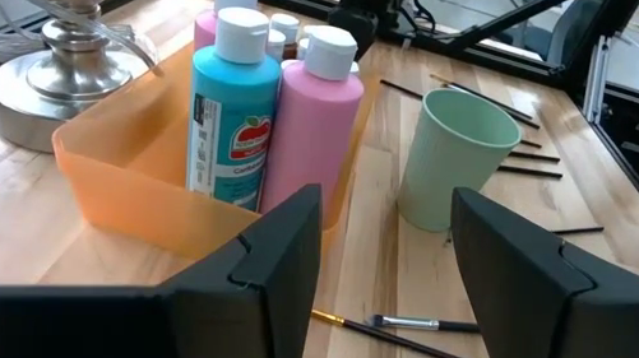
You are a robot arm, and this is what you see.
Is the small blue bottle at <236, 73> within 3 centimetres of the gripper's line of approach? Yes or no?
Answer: No.
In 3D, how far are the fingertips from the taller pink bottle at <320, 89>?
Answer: Approx. 13.1 centimetres.
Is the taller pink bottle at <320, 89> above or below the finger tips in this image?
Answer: Above.
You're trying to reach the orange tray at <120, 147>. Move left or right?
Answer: Left.
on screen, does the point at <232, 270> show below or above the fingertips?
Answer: Below.
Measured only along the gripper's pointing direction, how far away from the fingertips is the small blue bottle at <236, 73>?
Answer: Approx. 12.3 centimetres.
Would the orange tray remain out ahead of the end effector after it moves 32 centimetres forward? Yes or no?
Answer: No.
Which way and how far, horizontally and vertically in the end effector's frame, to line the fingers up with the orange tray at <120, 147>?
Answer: Left by 19.2 centimetres, then down by 6.0 centimetres.
